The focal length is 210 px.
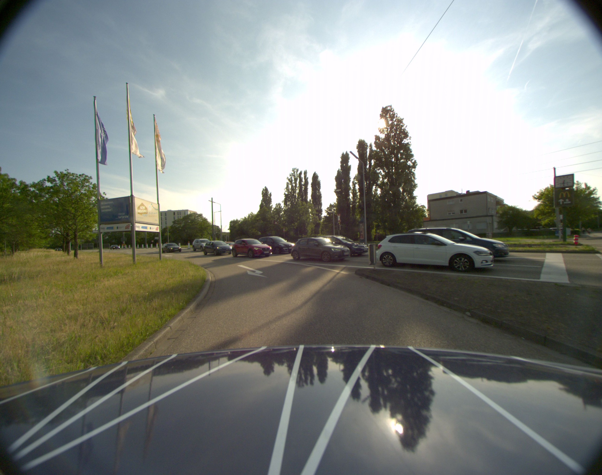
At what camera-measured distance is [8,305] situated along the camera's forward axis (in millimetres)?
5169

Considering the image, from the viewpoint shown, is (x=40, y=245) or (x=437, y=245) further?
(x=40, y=245)

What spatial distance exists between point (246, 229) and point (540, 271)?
7636 centimetres

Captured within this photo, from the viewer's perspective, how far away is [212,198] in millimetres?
45485

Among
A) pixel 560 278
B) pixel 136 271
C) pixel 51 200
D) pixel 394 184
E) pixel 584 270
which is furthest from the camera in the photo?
pixel 394 184

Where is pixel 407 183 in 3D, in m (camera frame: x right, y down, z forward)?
(21.45, -11.41, 42.89)

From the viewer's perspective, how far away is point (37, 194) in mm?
19513

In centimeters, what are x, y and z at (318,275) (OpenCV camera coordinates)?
(67, 148, 881)

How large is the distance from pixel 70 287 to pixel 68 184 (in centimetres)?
2210

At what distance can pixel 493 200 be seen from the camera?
5911cm

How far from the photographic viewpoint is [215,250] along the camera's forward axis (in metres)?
20.9

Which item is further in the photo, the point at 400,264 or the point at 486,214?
the point at 486,214

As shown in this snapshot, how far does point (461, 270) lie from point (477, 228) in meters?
61.6

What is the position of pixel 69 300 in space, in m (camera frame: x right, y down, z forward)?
(-6.19, 1.62, 5.62)

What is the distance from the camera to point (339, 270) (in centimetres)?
962

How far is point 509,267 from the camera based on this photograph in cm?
844

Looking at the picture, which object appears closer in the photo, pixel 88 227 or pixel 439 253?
pixel 439 253

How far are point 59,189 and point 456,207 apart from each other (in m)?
76.4

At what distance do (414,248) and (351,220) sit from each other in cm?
5481

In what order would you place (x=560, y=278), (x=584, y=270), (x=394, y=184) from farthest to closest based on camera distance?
1. (x=394, y=184)
2. (x=584, y=270)
3. (x=560, y=278)

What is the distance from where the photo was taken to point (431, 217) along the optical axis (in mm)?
63516

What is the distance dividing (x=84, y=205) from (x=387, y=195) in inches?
1862

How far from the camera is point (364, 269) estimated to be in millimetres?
9559
